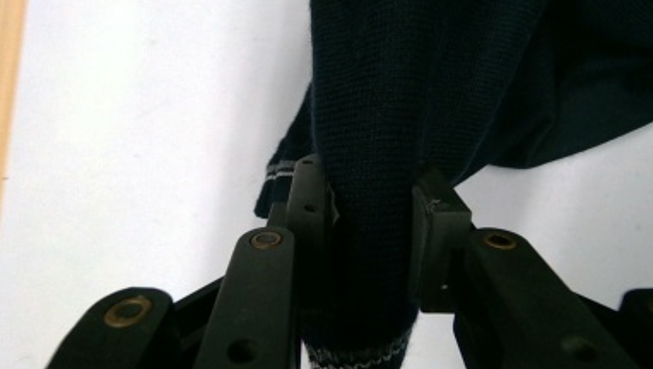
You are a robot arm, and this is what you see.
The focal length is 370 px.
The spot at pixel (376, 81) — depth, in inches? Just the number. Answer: 3.7
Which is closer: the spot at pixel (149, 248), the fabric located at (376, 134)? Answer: fabric located at (376, 134)
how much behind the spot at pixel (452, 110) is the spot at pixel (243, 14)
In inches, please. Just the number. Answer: 4.5
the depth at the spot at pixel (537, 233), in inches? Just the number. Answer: 8.2
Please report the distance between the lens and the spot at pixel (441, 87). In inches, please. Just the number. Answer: 4.7
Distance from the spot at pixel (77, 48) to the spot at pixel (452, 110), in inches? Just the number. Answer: 10.7
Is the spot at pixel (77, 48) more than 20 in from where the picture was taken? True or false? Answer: false
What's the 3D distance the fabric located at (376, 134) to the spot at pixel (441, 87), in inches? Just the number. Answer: 1.6
